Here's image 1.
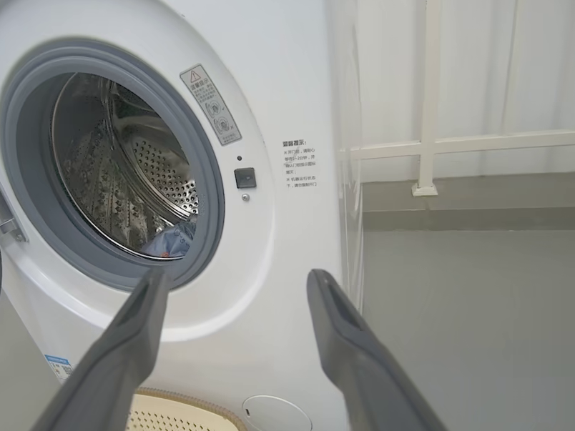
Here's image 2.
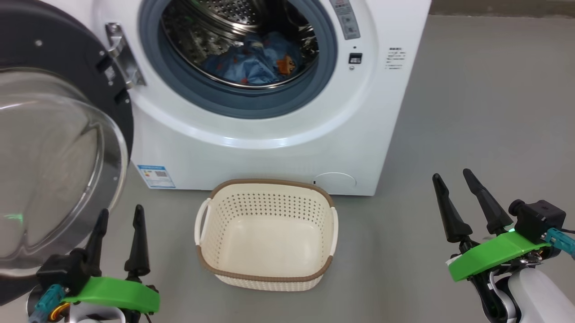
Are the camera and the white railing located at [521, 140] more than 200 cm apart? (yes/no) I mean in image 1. no
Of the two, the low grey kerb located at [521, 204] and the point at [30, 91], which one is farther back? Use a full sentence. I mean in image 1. From the camera's viewpoint, the farther of the low grey kerb located at [521, 204] and the point at [30, 91] is the low grey kerb located at [521, 204].
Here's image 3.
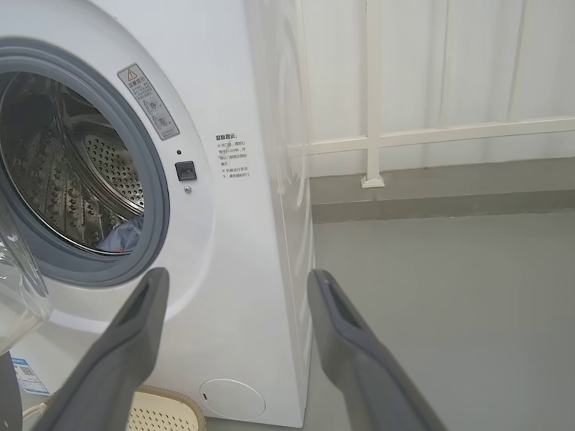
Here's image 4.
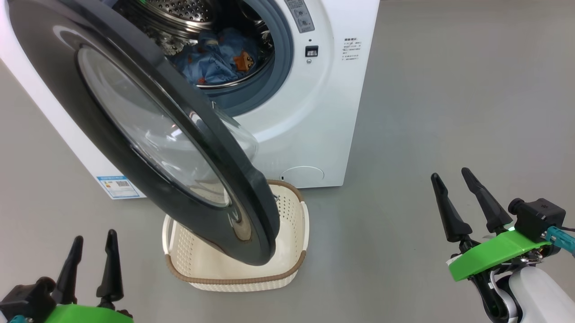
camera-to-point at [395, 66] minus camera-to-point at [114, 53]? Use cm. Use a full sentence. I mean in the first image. Seen from the camera, the point at [395, 66] lies further off than the point at [114, 53] by about 68.8 cm.
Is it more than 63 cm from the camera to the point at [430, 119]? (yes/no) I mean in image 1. yes
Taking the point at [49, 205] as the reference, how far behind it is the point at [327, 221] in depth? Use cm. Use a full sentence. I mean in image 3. Measured from the camera, the point at [327, 221] sits behind the point at [49, 205] by 54.5 cm.
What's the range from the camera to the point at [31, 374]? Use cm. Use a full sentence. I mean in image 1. The distance between the lens and the point at [31, 374] is 70.2 cm.
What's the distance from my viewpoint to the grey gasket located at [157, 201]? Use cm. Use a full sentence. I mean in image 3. From the lens, the grey gasket located at [157, 201] is about 39.6 cm away.
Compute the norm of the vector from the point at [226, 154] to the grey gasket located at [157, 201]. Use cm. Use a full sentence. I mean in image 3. Between the point at [226, 154] and the grey gasket located at [157, 201], the distance is 11.4 cm.
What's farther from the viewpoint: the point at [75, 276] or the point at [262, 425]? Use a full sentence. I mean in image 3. As for the point at [75, 276] and the point at [262, 425], the farther away is the point at [262, 425].
